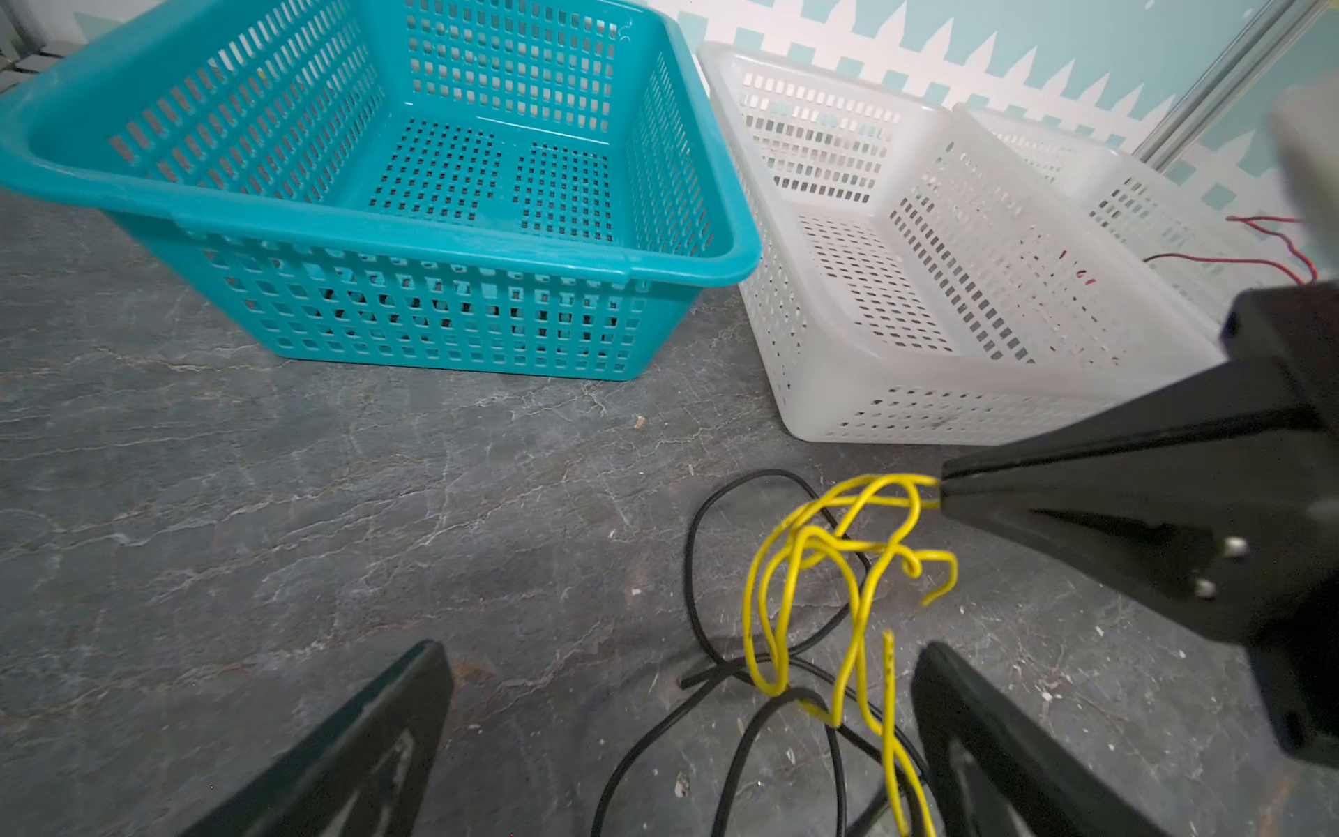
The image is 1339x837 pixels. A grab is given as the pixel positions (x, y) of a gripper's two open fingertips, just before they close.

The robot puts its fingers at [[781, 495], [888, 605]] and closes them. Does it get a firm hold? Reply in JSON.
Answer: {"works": true}

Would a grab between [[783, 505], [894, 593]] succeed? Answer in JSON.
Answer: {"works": true}

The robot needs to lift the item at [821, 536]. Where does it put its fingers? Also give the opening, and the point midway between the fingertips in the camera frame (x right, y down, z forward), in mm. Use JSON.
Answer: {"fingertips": [[776, 497], [897, 604]], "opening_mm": 59, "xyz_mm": [63, 55, 189]}

